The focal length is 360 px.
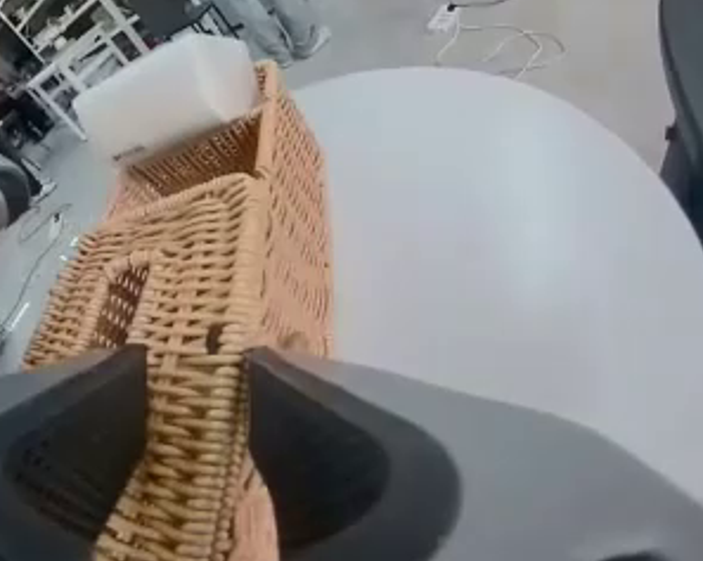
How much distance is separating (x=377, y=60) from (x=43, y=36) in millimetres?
4384

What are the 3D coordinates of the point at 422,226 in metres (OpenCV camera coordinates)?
(0.044, -0.032, 0.232)

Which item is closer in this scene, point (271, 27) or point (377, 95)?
point (377, 95)

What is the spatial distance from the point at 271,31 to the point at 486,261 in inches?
78.97

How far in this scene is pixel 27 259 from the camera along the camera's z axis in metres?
1.668

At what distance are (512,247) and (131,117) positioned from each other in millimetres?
234

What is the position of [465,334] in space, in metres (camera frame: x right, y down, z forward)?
(0.057, 0.028, 0.196)

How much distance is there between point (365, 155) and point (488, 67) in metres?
1.283

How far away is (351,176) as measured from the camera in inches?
10.58

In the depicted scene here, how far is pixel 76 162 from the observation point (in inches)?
89.45

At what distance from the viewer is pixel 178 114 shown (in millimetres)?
170

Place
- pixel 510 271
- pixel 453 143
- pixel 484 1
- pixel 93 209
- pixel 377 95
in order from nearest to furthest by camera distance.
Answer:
pixel 510 271, pixel 453 143, pixel 377 95, pixel 484 1, pixel 93 209

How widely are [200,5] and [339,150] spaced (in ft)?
8.574

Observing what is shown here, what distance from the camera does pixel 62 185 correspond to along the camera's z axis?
6.909 ft

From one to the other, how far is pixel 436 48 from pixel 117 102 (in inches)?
62.73

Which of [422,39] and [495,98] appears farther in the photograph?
[422,39]

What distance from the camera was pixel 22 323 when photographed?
1367 mm

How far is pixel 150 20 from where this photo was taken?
1.747 metres

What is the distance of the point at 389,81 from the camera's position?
30.3 cm

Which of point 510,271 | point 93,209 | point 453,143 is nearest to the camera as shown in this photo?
point 510,271

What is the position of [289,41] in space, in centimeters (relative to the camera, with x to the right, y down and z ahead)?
(-26.0, -134.3, 174.4)

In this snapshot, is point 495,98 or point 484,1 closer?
point 495,98

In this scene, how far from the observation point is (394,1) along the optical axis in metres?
1.748
